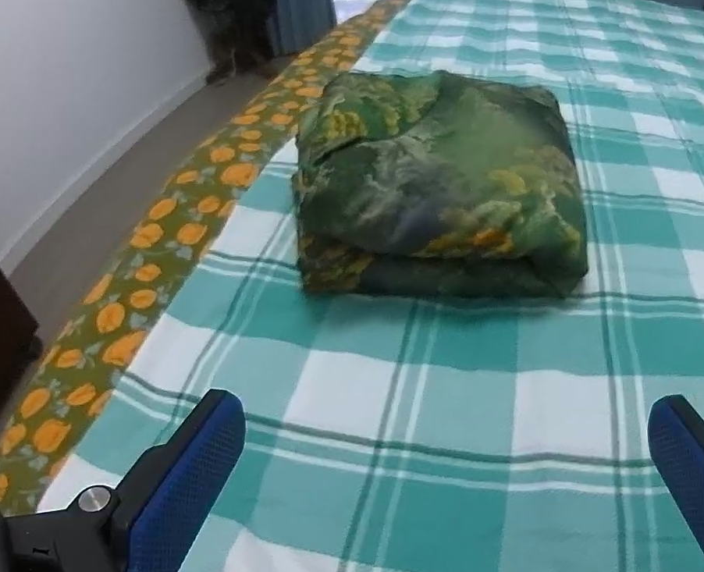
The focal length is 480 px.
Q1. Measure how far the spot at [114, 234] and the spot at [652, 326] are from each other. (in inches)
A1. around 64.0 in

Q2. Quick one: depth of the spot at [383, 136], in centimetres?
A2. around 40.0 cm

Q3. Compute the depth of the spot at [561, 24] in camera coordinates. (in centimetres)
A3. around 102.0 cm

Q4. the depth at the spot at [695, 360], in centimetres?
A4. around 29.1 cm

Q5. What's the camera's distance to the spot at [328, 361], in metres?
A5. around 0.362 m

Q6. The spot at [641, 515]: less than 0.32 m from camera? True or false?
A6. true

